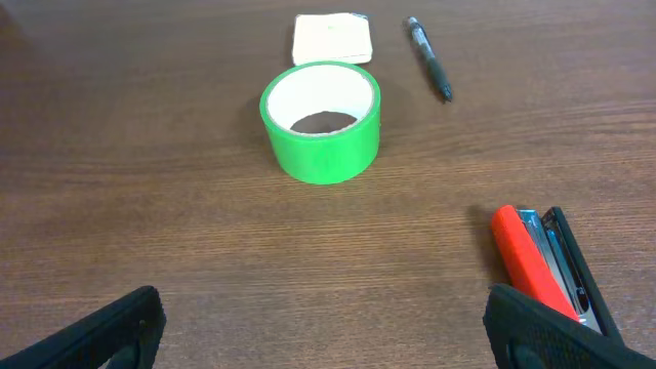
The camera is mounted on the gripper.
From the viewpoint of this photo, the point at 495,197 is 239 mm away.
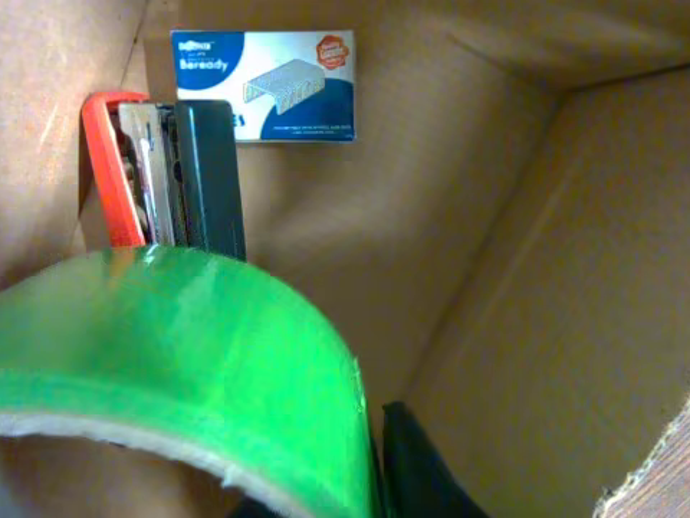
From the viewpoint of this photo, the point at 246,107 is 135 mm away.
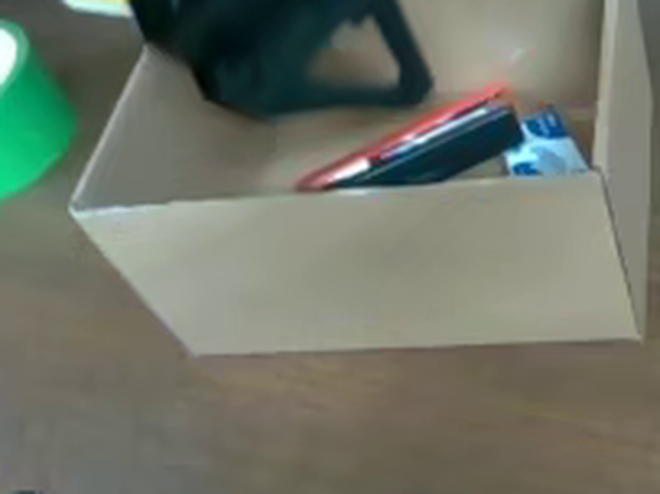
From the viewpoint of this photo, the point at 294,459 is 424 mm away.
